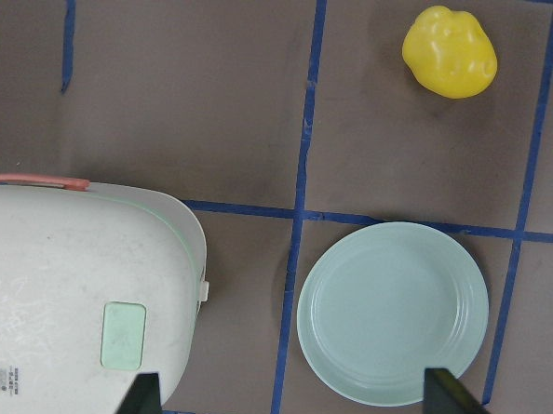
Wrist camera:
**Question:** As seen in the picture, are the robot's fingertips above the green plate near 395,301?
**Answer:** no

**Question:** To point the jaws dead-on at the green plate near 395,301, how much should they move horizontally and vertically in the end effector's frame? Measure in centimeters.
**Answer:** 14 cm to the right, 5 cm down

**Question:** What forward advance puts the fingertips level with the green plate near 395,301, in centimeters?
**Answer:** ~30 cm

